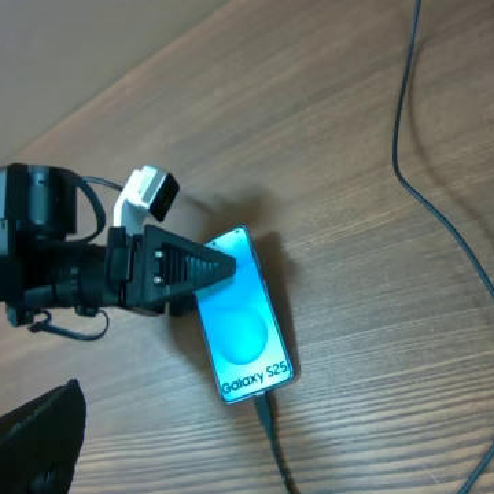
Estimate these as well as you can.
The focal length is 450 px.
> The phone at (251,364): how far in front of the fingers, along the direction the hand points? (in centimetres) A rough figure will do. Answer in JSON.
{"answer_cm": 22}
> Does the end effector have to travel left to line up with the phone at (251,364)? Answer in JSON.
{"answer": true}
